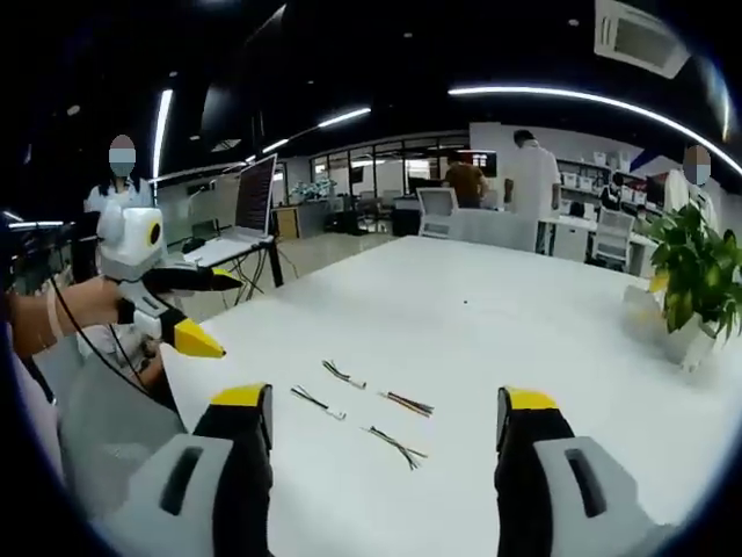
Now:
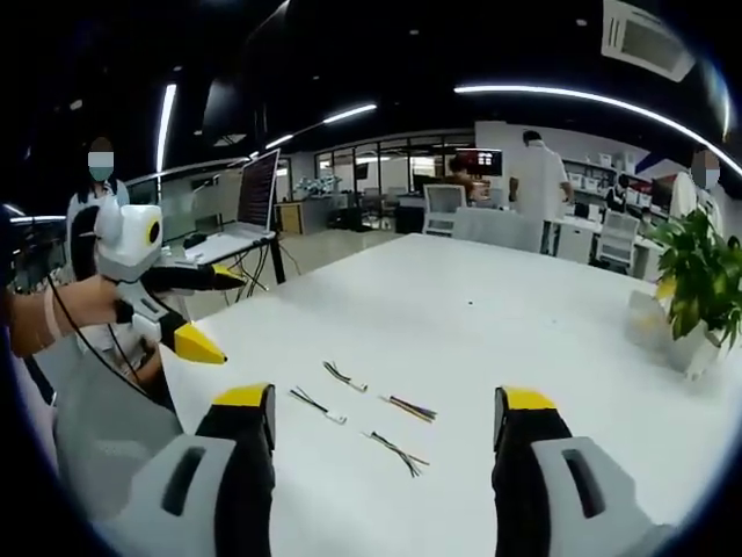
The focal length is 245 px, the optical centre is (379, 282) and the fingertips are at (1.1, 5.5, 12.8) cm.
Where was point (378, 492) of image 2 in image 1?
[378, 485]
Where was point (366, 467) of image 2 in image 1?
[366, 460]
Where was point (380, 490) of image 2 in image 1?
[380, 483]
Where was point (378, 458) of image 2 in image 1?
[377, 452]
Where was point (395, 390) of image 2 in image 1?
[393, 387]
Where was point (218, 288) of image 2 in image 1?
[217, 289]
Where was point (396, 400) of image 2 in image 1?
[394, 396]
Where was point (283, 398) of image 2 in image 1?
[281, 397]
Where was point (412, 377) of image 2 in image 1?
[409, 374]
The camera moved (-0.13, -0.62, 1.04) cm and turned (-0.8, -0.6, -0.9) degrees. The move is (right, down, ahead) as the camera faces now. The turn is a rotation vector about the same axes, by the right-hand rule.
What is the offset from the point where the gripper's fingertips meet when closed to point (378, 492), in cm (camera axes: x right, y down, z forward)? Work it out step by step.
In image 1: (378, 485)
Lens distortion: too large to triangulate
Depth by eye: about 17.9 cm
Right of the camera: about -0.1 cm
Down from the camera: about 21.2 cm
Offset = (right, down, depth) - fingertips = (-0.1, 21.2, 17.9) - (1.1, 5.5, 12.8) = (-1.2, 15.7, 5.1) cm
Between the fingers? no
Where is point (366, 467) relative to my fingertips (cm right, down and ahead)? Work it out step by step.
In image 1: (366, 460)
Lens distortion: too large to triangulate
Depth by eye: about 20.9 cm
Right of the camera: about -1.4 cm
Down from the camera: about 19.9 cm
Offset = (right, down, depth) - fingertips = (-1.4, 19.9, 20.9) - (1.1, 5.5, 12.8) = (-2.5, 14.4, 8.1) cm
Between the fingers? no
